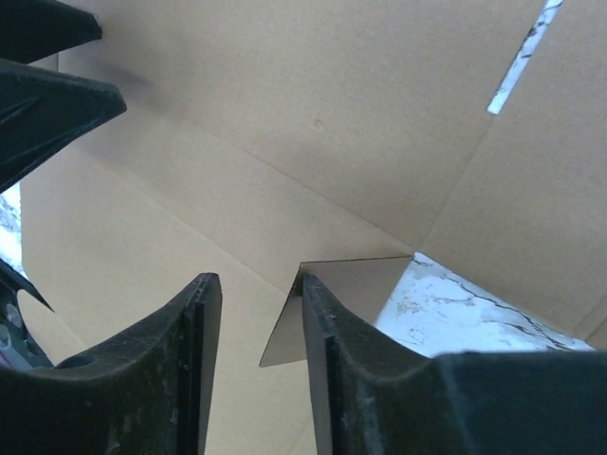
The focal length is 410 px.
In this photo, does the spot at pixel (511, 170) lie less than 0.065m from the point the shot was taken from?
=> no
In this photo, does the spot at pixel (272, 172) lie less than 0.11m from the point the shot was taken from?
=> no
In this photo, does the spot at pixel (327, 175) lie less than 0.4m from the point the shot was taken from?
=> yes
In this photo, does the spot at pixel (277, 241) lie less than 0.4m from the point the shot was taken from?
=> yes
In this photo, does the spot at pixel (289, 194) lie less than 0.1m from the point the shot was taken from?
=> no
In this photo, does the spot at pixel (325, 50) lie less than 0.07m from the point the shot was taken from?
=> no
